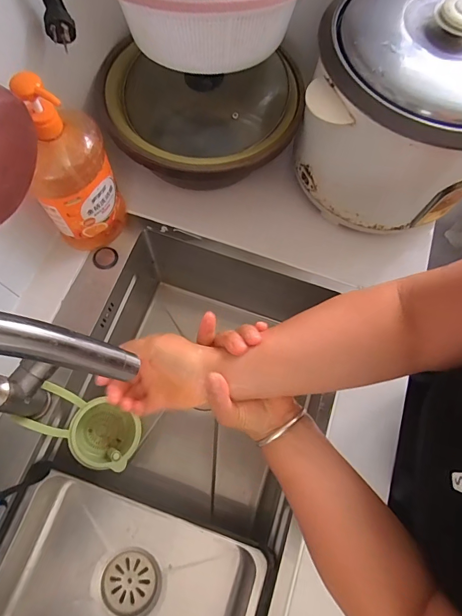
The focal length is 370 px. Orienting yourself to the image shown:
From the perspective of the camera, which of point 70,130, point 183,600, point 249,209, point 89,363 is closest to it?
point 89,363

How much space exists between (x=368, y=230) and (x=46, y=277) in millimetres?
533

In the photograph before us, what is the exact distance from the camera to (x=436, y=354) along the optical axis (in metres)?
0.337

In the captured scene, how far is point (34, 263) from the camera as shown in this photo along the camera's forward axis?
56.8 centimetres

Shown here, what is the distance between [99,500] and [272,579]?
0.273 m

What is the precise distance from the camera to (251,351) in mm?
357

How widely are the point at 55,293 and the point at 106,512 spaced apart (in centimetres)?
35.4

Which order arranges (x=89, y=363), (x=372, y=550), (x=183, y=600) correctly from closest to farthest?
1. (x=89, y=363)
2. (x=372, y=550)
3. (x=183, y=600)

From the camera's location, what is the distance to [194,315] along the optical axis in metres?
0.794

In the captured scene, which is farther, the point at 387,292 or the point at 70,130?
the point at 70,130

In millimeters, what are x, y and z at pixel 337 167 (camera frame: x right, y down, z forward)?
(152, -202, 532)

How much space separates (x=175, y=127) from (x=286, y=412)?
51.3 cm

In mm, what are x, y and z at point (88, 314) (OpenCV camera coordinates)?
(-233, 10, 596)

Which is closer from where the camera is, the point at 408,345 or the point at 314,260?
the point at 408,345

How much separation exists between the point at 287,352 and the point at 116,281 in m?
0.361

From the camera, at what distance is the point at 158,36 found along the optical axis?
46.3cm

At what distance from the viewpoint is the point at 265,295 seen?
27.77 inches

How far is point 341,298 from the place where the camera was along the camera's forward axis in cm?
38.5

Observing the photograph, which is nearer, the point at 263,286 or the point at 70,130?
the point at 70,130

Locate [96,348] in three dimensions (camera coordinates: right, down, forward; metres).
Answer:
(-0.088, 0.026, 0.239)

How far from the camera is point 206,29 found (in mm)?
437

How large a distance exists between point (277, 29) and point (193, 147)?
226 mm

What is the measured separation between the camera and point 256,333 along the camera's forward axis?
1.196ft
